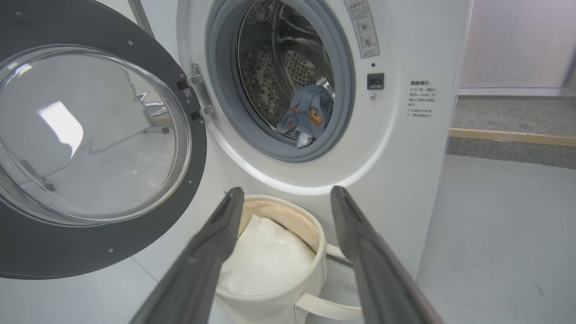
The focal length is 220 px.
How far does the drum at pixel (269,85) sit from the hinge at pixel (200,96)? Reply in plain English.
The real-world distance between the hinge at pixel (200,96) and the drum at pixel (269,85) is approximately 0.284 m.
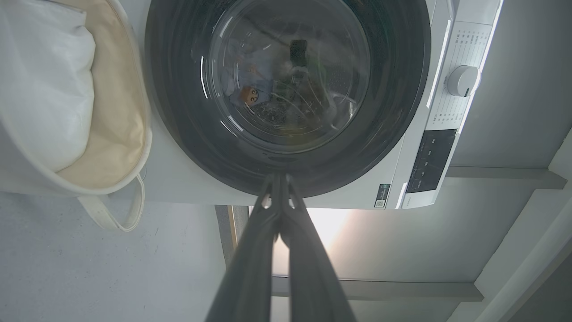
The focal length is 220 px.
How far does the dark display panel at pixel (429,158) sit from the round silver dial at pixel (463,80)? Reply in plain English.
The real-world distance between the round silver dial at pixel (463,80) and the dark display panel at pixel (429,158) is approximately 0.175 m.
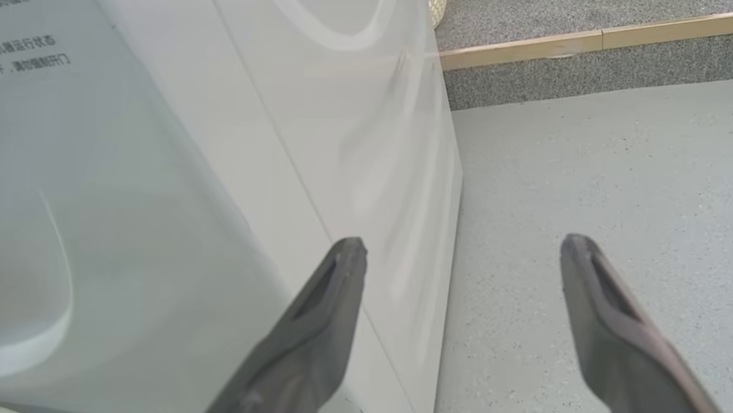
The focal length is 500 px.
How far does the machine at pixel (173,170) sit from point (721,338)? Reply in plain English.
The real-world distance between point (721,338) and the machine at pixel (173,170) is approximately 0.544 m.
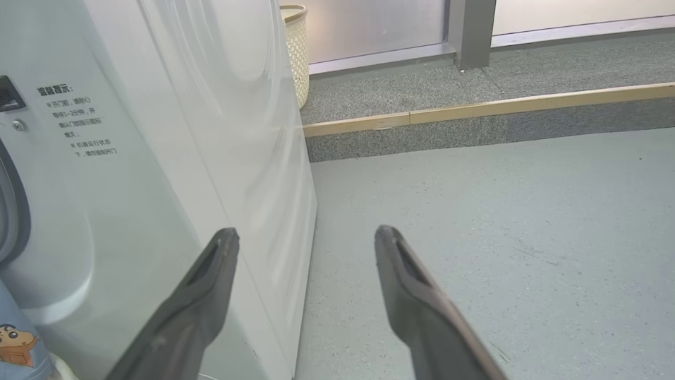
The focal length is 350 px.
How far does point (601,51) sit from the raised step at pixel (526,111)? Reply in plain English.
The real-world distance between the raised step at pixel (526,111) and point (601,51) is approximately 0.369 m.
